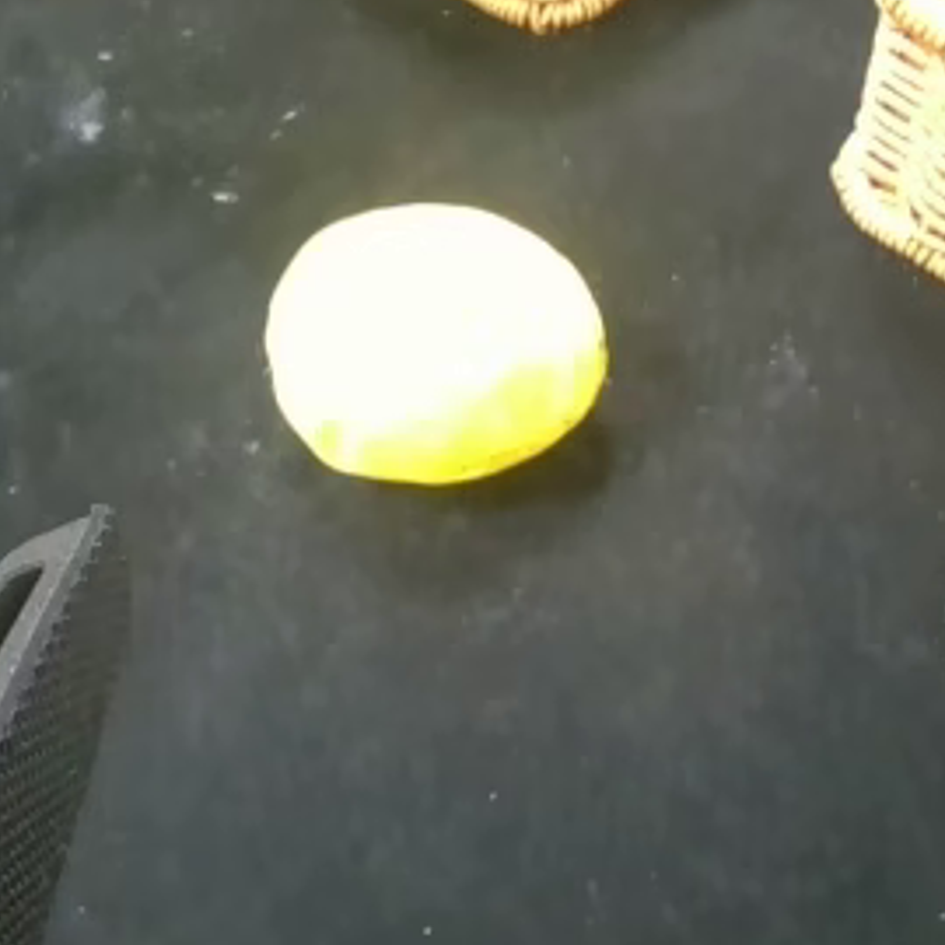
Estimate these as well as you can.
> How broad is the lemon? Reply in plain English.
A gripper closing on the lemon needs an opening of about 8.1 cm.
